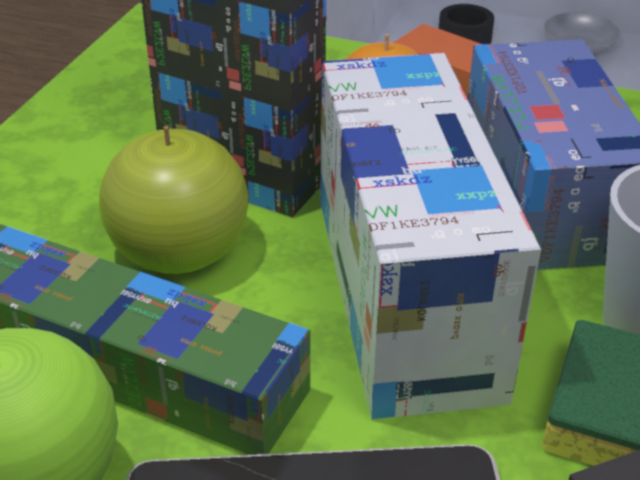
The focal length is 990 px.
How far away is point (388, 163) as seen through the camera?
1.454 ft

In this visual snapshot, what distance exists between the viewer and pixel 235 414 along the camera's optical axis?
421 mm

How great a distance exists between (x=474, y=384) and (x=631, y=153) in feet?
0.492

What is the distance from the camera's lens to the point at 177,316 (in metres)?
0.444

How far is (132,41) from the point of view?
0.729m

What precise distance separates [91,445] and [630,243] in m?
0.250

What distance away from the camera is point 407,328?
416 millimetres

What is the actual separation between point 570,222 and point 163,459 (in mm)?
240

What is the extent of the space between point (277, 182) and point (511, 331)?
182mm

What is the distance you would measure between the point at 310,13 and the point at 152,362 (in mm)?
198

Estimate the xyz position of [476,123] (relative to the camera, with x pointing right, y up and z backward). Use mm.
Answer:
(74, 55, -469)

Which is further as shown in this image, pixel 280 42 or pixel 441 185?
pixel 280 42

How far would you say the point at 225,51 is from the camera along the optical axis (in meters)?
0.518

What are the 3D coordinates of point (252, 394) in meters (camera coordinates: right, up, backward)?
(-0.028, -0.064, -0.408)

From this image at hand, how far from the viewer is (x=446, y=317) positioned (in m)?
0.415

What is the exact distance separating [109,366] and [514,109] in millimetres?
252

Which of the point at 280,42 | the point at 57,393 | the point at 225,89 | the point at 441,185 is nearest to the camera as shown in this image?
the point at 57,393

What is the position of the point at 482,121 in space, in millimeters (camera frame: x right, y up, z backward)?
(95, 69, -579)

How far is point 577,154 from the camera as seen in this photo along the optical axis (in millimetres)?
498

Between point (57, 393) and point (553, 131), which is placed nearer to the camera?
point (57, 393)

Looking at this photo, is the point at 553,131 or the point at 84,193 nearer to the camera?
the point at 553,131

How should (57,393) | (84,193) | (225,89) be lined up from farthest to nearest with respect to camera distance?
(84,193) → (225,89) → (57,393)

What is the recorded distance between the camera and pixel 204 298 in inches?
17.85
